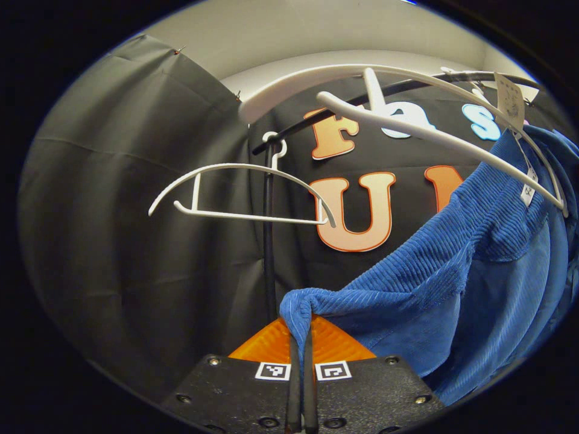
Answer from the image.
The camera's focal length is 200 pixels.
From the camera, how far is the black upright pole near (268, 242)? about 32 centimetres
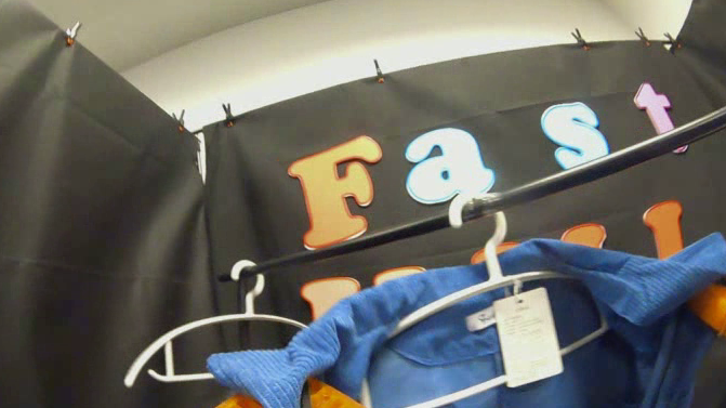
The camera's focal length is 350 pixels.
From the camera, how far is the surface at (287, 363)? about 13 centimetres
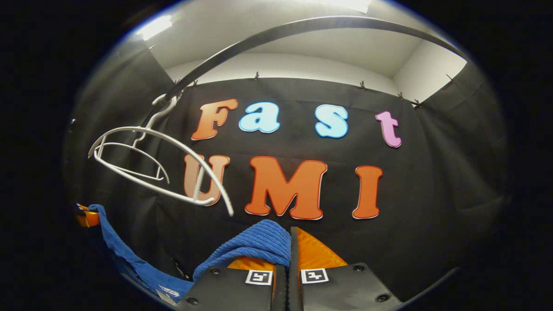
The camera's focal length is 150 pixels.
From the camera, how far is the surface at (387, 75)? about 176 centimetres
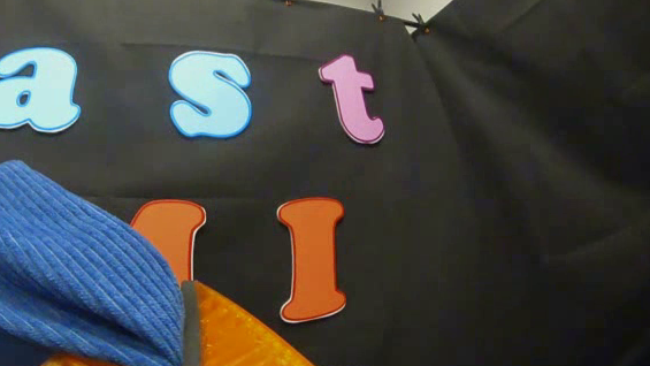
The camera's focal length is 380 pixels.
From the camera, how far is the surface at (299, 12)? about 124 centimetres
